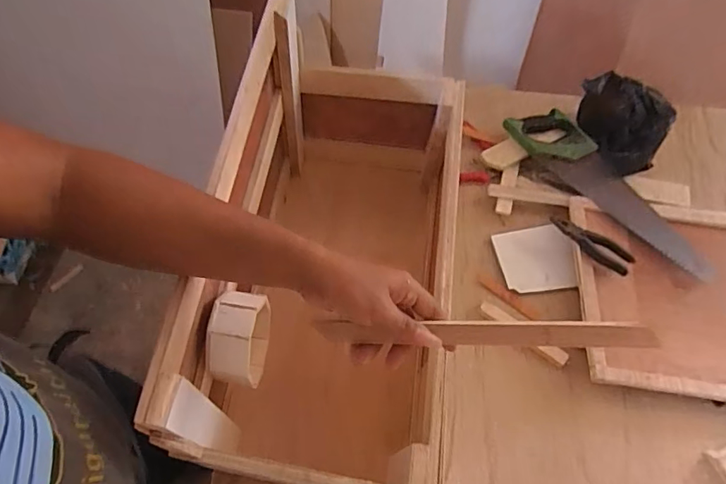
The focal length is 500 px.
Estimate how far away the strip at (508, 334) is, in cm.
47.2
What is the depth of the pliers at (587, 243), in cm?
85.6
